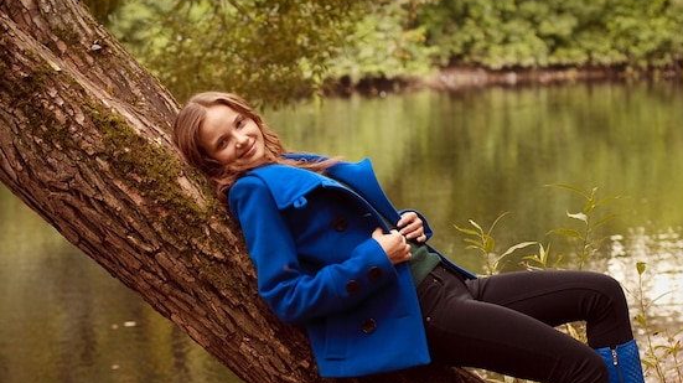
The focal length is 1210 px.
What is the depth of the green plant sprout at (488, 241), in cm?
466.8
